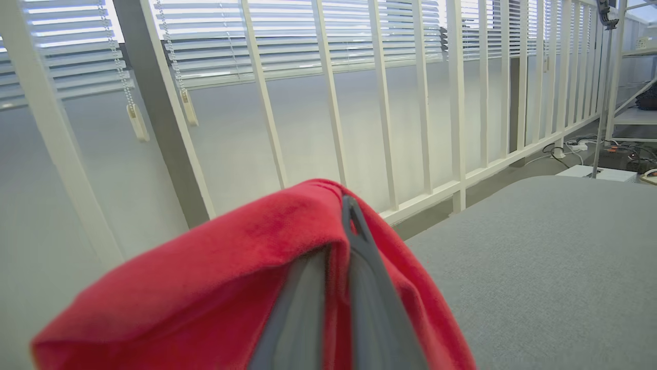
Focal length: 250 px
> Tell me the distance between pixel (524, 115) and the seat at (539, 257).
roughly 137.3 cm
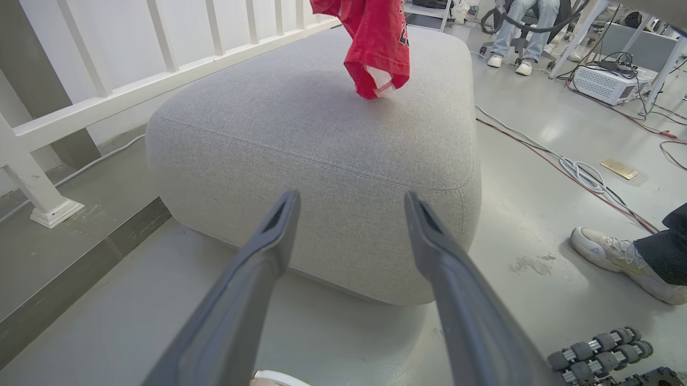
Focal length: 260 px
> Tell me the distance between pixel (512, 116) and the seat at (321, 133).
roughly 135.8 cm
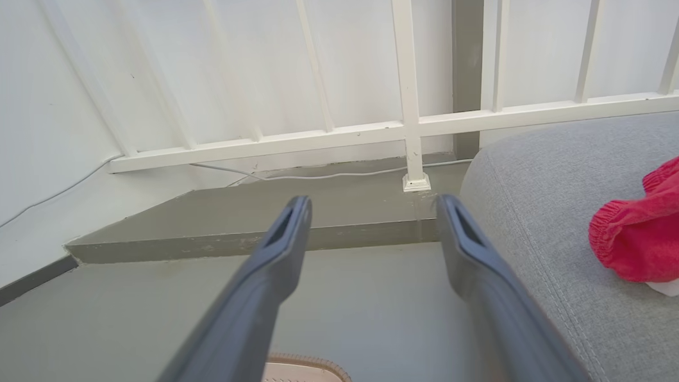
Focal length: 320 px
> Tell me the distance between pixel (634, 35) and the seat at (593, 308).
roughly 92.5 cm
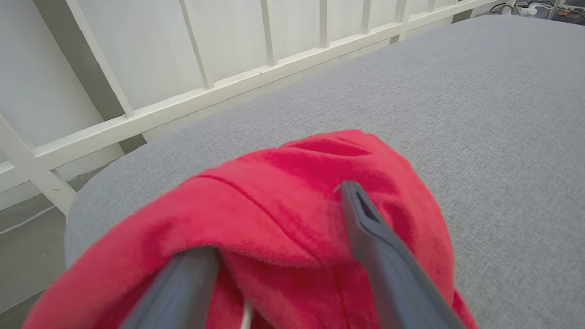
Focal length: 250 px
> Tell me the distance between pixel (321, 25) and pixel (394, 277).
roughly 78.0 cm
